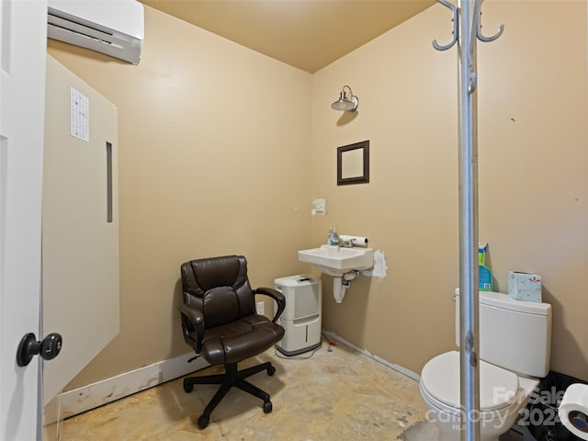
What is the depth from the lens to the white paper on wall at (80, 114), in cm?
121.7
